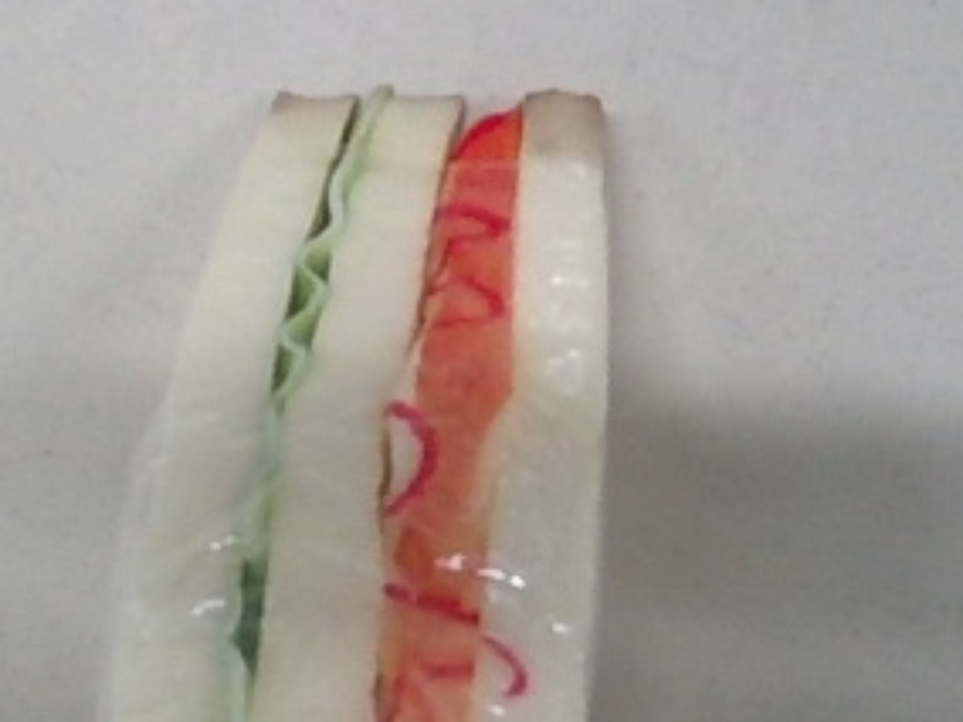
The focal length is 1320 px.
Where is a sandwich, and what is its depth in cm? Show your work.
Pixel: (354, 686)
Edges: (103, 679), (587, 707)
Apparent size = sqrt((587 - 103)^2 + (707 - 679)^2) = 485 px
Real size: about 4.6 cm
Distance = focal length * real size / apparent size = 1320 * 4.6 / 485 = 12.5 cm
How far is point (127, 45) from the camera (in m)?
0.186
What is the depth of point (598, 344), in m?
0.140
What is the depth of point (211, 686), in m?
0.124
